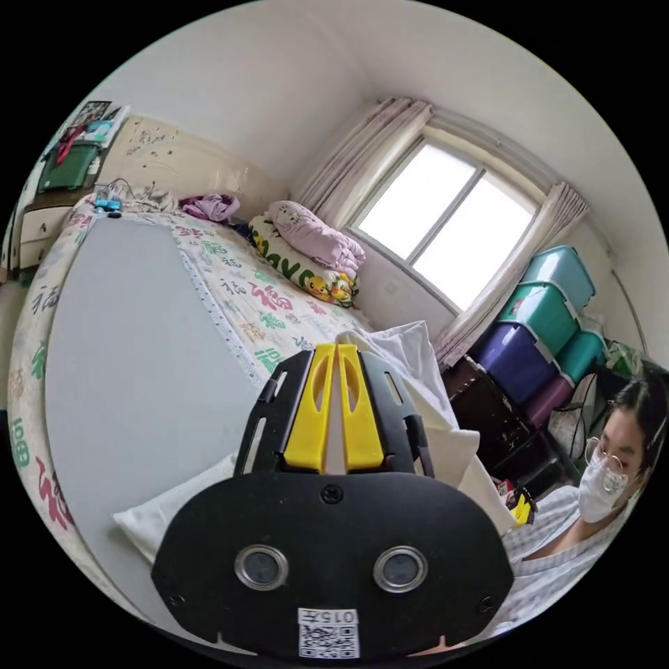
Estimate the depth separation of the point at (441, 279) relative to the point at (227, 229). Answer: 0.33 m.
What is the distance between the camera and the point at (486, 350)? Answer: 1.08 m.
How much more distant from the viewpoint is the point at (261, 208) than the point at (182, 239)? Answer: 0.97 m.
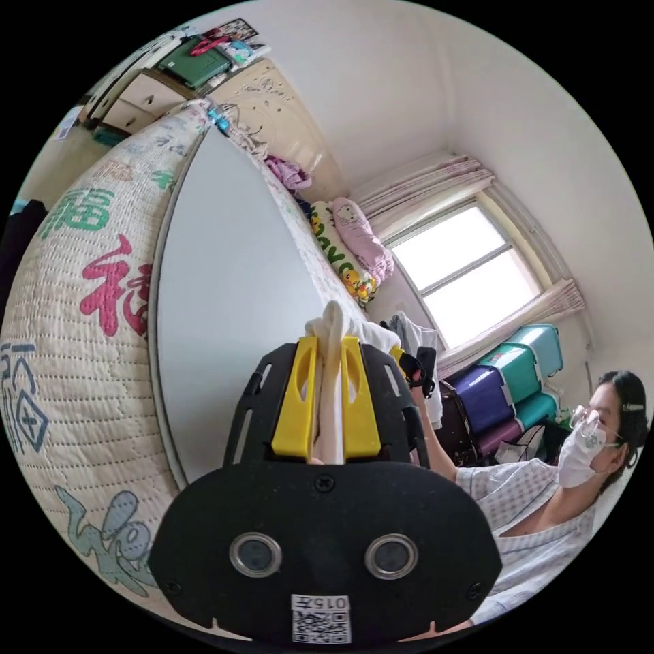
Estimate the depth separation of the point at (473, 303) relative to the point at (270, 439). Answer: 1.68 m.
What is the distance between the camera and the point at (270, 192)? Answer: 0.79 m.
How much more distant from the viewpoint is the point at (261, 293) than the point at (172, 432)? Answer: 0.20 m.
